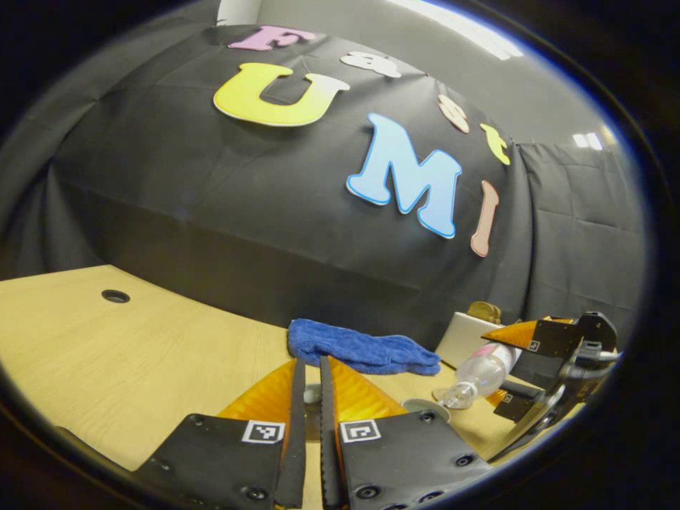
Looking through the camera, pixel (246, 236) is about 46.1 cm away.
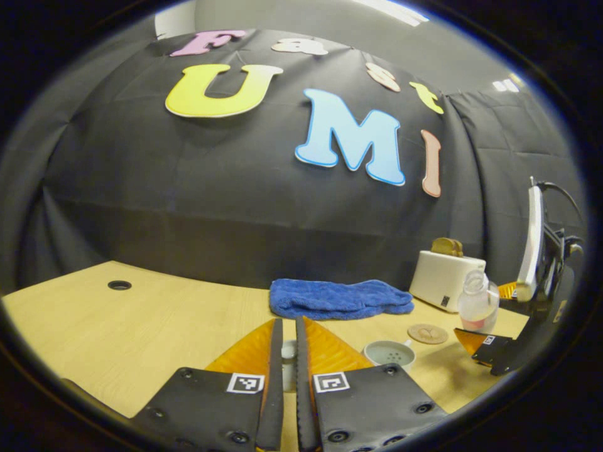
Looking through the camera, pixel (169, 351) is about 16.5 cm away.
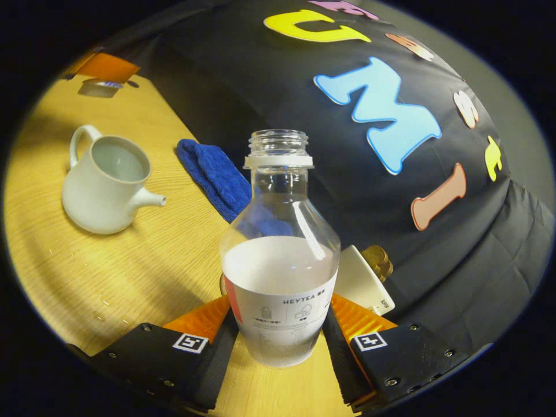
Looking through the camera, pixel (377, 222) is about 46.7 cm away.
